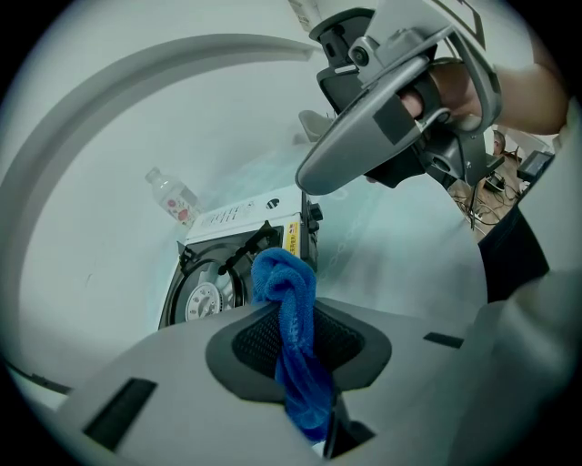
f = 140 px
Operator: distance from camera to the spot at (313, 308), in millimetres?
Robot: 95mm
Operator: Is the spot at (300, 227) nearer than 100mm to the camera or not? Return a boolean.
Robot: false
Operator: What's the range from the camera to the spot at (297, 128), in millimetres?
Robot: 1152mm
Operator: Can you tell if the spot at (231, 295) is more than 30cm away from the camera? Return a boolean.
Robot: false
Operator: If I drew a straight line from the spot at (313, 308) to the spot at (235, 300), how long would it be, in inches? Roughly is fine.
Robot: 3in
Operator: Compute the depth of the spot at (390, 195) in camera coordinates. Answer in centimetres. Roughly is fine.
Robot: 24cm
